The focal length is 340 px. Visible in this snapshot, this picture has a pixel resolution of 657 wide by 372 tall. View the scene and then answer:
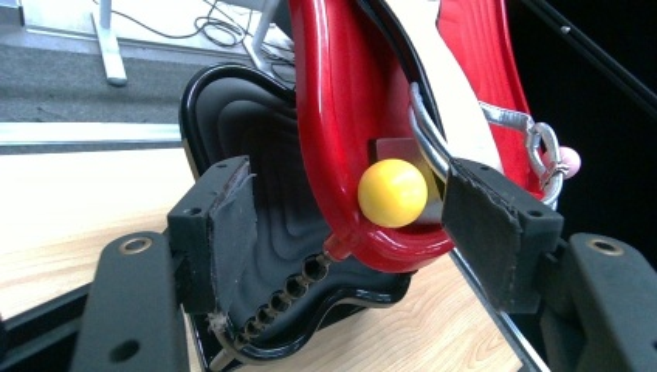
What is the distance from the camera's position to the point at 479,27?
30.8 cm

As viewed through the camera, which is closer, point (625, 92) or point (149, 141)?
point (625, 92)

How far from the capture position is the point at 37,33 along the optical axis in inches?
52.01

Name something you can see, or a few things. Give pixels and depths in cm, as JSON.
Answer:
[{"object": "yellow ball", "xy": [392, 191], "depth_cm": 14.6}, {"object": "red tray", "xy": [341, 117], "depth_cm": 17.8}]

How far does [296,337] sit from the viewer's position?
33.6 cm

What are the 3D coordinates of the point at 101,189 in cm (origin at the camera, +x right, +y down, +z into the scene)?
(-29.4, 0.5, 43.3)

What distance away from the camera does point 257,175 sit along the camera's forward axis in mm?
362

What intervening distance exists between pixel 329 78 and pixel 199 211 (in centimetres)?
11.7

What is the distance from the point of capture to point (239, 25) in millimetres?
2105

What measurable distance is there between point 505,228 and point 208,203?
0.225 feet

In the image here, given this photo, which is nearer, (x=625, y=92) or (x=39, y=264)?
(x=39, y=264)

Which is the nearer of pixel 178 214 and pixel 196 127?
pixel 178 214

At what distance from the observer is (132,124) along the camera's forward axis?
4.168 ft

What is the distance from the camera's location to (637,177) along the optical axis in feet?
3.03

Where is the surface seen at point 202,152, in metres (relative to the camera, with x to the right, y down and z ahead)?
(-0.120, -0.032, 0.319)

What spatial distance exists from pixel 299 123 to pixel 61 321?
0.13 metres

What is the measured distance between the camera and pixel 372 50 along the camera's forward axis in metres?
0.20

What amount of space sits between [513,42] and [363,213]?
1.23m
